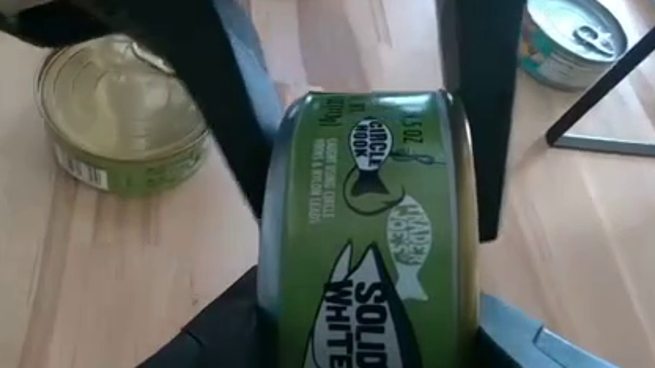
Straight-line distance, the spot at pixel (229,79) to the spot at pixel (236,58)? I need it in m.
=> Approx. 0.004 m
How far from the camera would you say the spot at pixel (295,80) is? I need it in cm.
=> Approx. 31.9 cm
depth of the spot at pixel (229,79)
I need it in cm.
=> Approx. 10.4 cm
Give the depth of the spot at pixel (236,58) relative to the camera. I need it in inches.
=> Approx. 4.1 in
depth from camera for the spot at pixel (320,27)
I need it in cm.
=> Approx. 35.3 cm
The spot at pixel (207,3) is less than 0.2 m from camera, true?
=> Yes
